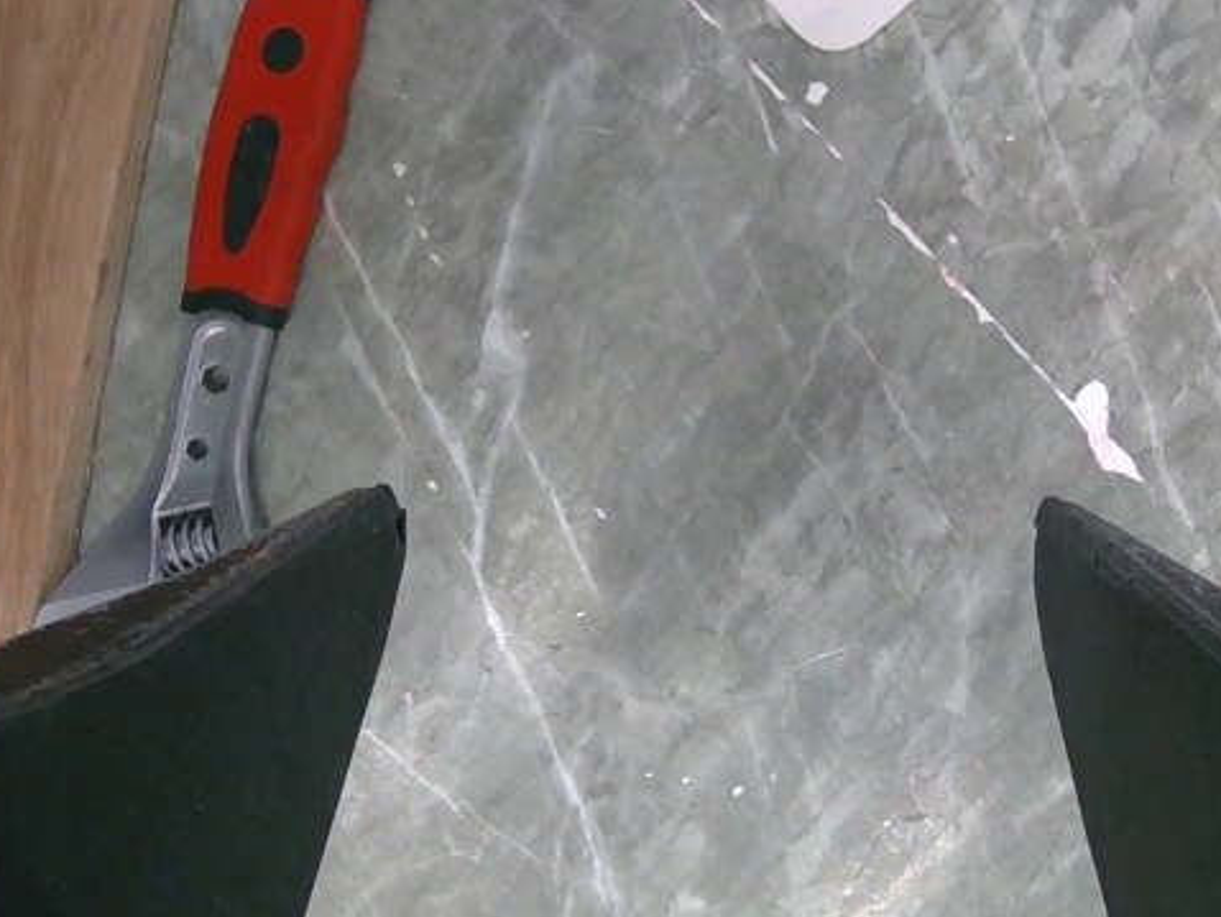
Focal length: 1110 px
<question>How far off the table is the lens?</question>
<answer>32.9cm</answer>
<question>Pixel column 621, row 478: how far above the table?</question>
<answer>0.0cm</answer>
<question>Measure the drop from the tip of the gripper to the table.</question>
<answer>17.8cm</answer>
